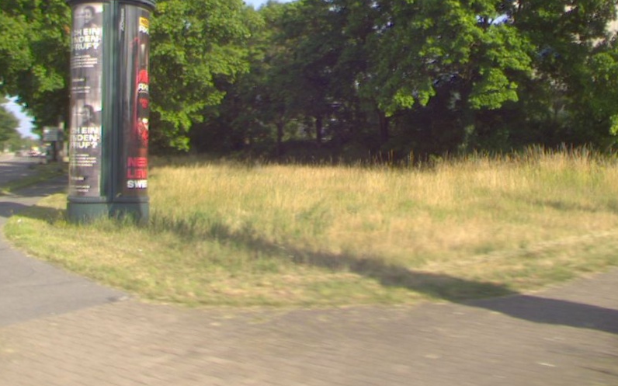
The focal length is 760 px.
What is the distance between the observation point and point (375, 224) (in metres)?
11.5

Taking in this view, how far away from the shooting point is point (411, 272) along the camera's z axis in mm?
8792

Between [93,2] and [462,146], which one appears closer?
[93,2]

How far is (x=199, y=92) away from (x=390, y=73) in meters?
13.2

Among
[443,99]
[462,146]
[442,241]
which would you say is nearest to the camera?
[442,241]

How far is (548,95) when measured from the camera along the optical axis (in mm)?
39710

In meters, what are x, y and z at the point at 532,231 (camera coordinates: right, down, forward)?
(3.44, 0.55, 11.77)

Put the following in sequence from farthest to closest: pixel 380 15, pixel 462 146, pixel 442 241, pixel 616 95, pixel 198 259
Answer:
pixel 380 15 → pixel 462 146 → pixel 616 95 → pixel 442 241 → pixel 198 259

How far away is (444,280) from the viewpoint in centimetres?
809

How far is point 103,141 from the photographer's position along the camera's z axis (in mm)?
13822

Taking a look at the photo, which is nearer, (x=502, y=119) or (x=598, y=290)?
(x=598, y=290)

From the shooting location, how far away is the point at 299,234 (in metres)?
11.2

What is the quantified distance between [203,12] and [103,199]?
8.50 metres

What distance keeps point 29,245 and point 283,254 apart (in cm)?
462

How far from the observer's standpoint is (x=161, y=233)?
39.5ft

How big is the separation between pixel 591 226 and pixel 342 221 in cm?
416

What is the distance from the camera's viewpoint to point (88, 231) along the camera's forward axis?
42.5ft

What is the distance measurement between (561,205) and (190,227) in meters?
8.39

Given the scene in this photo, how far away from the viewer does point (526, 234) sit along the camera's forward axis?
10899 millimetres

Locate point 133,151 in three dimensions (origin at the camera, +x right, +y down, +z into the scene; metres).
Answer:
(-3.26, -0.74, 14.11)

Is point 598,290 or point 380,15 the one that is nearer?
point 598,290

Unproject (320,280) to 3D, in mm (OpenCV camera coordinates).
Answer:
(120, 896, 8202)

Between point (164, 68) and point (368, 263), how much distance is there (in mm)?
13062
